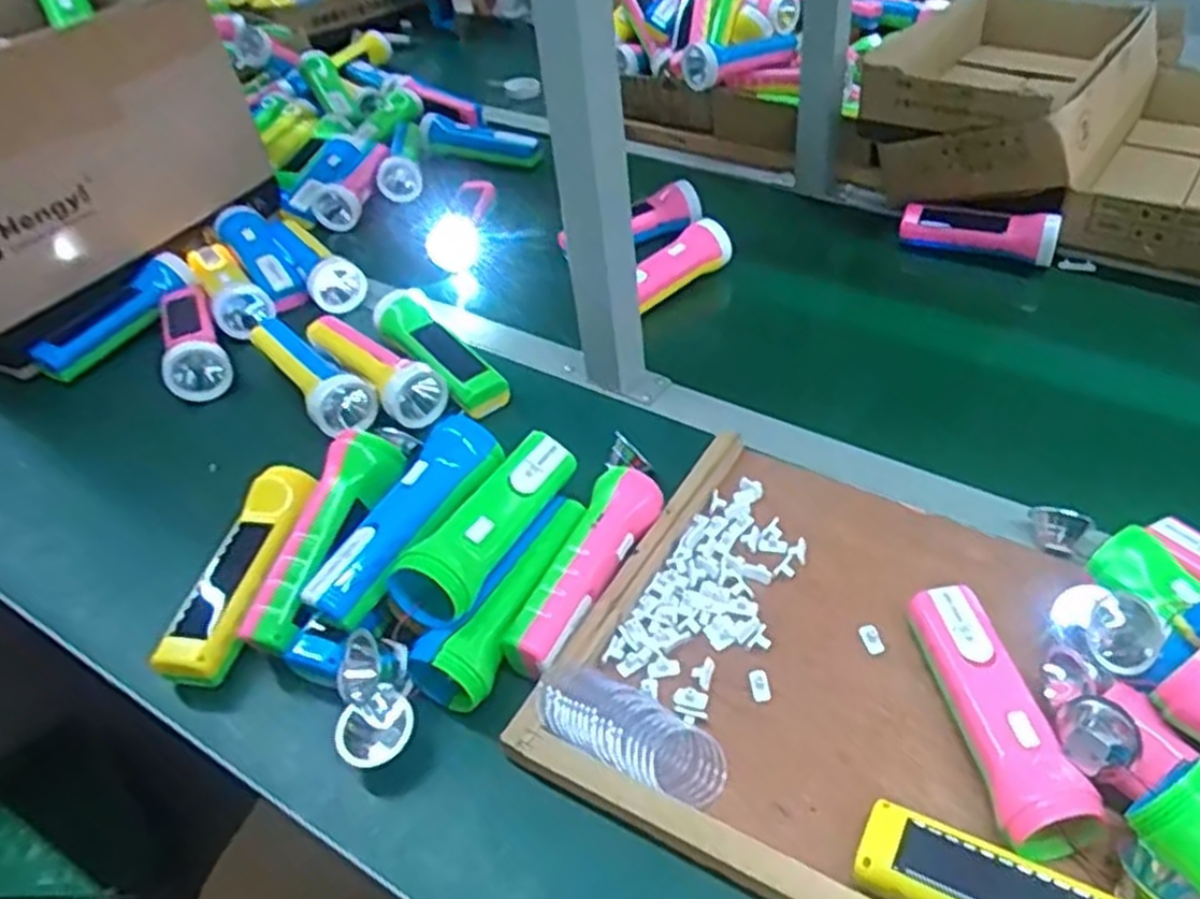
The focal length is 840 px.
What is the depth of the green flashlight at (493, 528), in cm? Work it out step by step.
Endpoints: (568, 450), (405, 614)
Real size ~ 15.2 cm
Size in pixels = sqrt((568 - 405)**2 + (614 - 450)**2) = 231 px
Distance from the camera = focal length * real size / size in pixels = 840 * 15.2 / 231 = 55.3 cm
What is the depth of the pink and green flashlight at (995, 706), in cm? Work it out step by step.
Endpoints: (914, 595), (1075, 851)
Real size ~ 17.3 cm
Size in pixels = sqrt((1075 - 914)**2 + (851 - 595)**2) = 302 px
Distance from the camera = focal length * real size / size in pixels = 840 * 17.3 / 302 = 48.1 cm
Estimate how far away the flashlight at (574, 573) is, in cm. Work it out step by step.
Endpoints: (642, 471), (521, 673)
Real size ~ 15.8 cm
Size in pixels = sqrt((642 - 521)**2 + (673 - 471)**2) = 235 px
Distance from the camera = focal length * real size / size in pixels = 840 * 15.8 / 235 = 56.5 cm
